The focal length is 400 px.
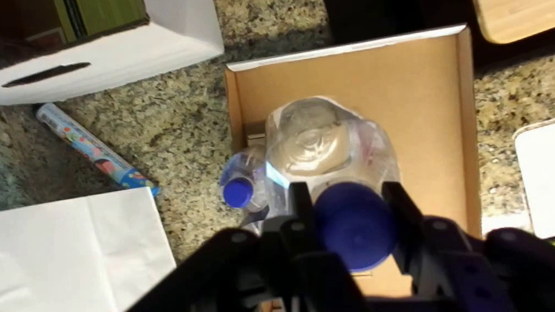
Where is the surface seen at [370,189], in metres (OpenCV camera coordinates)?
(0.035, 0.013, 0.152)

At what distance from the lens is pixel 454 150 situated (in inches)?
22.73

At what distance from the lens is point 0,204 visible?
57.0 centimetres

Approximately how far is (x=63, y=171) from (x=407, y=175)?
547 millimetres

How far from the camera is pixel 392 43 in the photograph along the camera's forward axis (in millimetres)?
560

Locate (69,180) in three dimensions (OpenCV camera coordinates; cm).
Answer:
(-34.6, 4.1, 66.7)

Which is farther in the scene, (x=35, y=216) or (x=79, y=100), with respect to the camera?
(x=79, y=100)

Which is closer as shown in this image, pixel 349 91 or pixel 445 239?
pixel 445 239

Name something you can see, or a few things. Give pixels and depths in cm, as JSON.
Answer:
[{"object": "shallow cardboard tray", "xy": [421, 112], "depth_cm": 57.6}, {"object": "counter", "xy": [191, 134], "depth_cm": 63.3}, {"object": "printed tube", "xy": [93, 149], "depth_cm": 62.7}]

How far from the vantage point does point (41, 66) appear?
39.8 centimetres

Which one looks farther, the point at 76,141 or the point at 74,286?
the point at 76,141

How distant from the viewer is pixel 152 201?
61.3 centimetres

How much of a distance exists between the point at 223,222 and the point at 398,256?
0.527m

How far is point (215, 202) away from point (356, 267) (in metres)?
0.524

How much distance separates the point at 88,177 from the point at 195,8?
34.9cm

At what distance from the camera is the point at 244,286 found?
11.5 cm

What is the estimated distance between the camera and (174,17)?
16.25 inches

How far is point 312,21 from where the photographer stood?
58.1 cm
